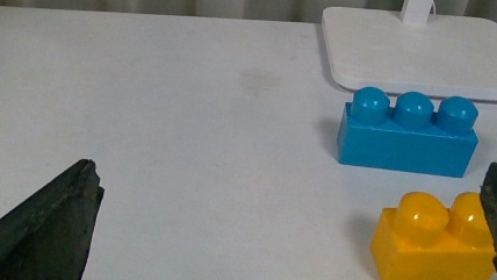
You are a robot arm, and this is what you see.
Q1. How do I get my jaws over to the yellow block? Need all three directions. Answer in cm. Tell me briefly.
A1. It needs 9.5 centimetres to the right, 13.7 centimetres down and 10.1 centimetres forward.

